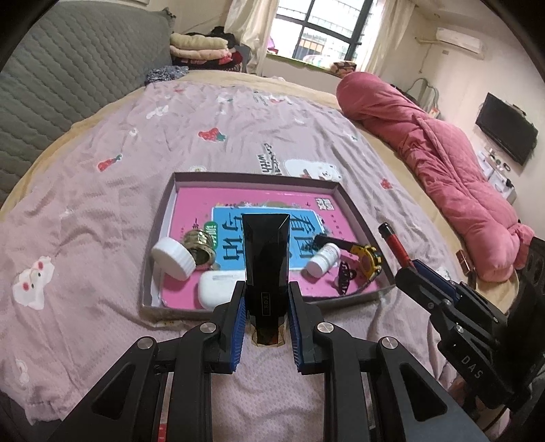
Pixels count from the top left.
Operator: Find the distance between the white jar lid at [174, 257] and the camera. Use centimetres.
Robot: Roughly 18.8 cm from the viewpoint.
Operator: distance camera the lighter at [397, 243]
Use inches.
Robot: Roughly 5.8 in.
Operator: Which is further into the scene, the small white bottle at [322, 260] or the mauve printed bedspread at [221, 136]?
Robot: Probably the mauve printed bedspread.
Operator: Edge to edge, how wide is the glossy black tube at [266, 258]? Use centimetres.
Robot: Something like 2.0 cm.
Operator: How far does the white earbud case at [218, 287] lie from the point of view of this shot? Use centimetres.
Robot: Somewhere near 20.4 cm.
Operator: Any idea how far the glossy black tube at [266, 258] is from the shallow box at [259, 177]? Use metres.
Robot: Straight line: 0.271 m.
